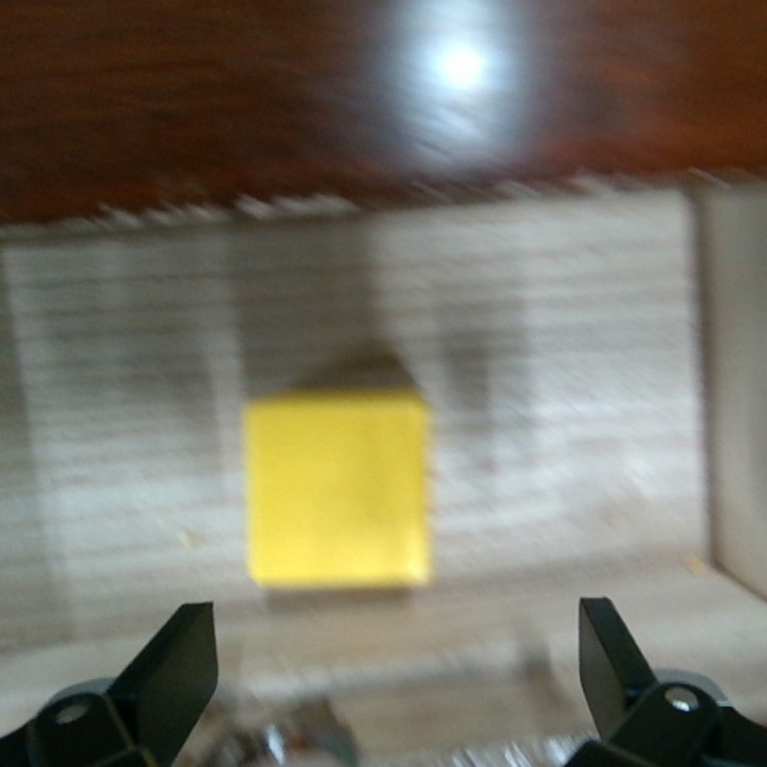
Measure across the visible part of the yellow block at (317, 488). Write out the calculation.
Actual size ≈ 4.7 cm
Opposite edges: (249, 489), (426, 487)
Apparent size = √((426 − 249)² + (489 − 487)²) = 177 px
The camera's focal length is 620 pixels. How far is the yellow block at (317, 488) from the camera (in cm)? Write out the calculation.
Depth = focal length × actual size / apparent size = 620 × 4.7 / 177 = 16.5 cm
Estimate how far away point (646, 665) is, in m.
0.117
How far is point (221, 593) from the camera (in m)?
0.214
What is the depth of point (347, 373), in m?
0.211
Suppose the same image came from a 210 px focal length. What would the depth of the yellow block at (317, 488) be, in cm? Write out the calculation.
Depth = focal length × actual size / apparent size = 210 × 4.7 / 177 = 5.6 cm
